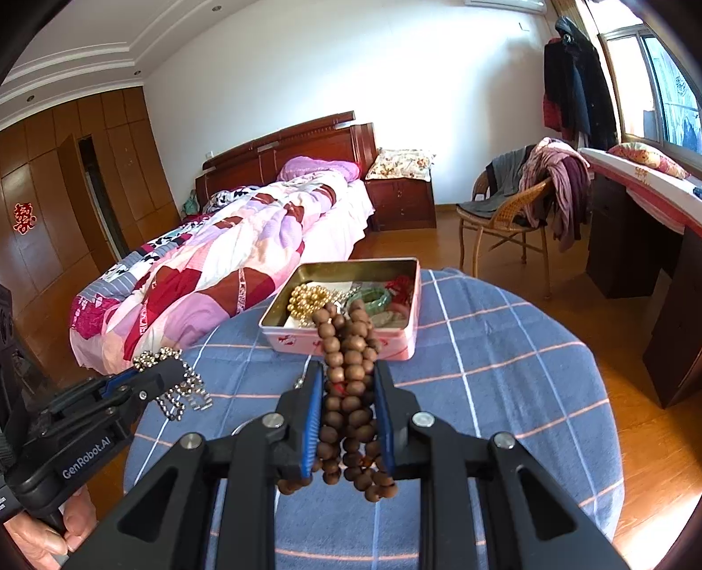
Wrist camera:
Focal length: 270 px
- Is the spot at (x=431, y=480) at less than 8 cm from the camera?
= yes
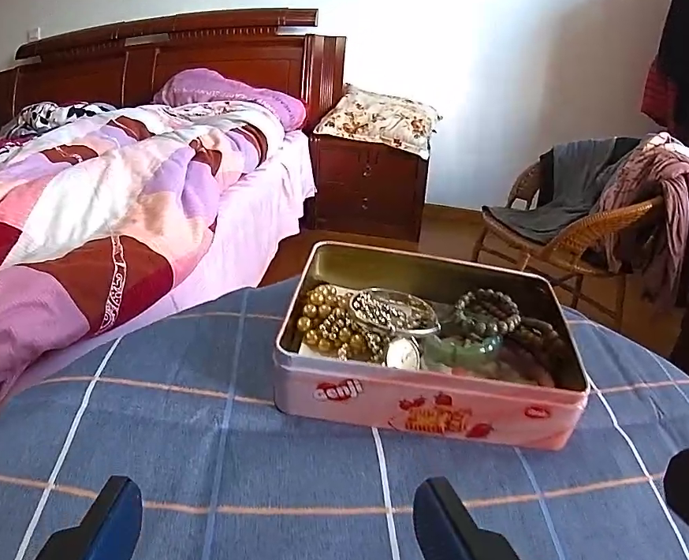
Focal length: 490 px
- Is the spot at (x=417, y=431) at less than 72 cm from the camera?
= yes
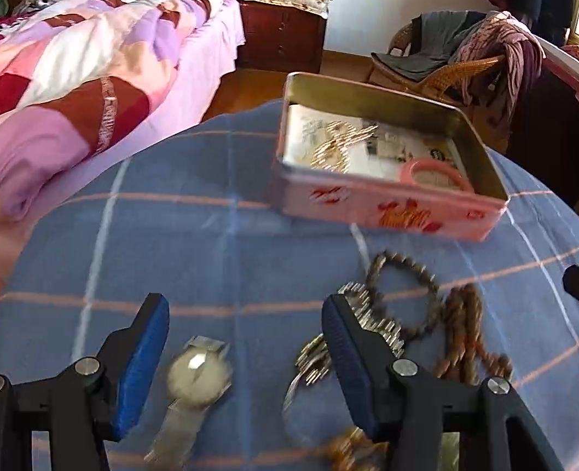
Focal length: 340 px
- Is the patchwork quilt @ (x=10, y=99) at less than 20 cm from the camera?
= no
